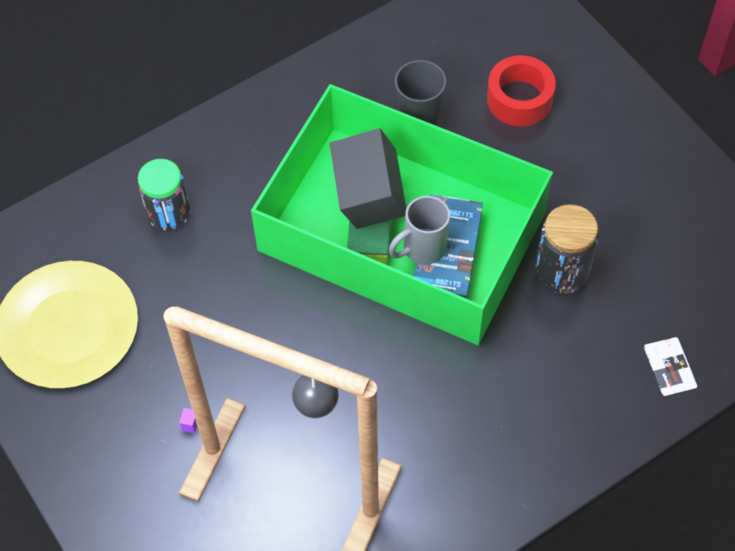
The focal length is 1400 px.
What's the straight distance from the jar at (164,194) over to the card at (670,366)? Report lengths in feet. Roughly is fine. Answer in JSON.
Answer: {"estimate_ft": 3}
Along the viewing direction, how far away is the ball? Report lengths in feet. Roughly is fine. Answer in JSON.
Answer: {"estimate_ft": 5}
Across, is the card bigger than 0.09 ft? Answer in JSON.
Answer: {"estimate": true}
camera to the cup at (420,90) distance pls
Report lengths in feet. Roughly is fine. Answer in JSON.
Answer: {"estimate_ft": 8}
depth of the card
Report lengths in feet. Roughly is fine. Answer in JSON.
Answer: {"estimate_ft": 7}
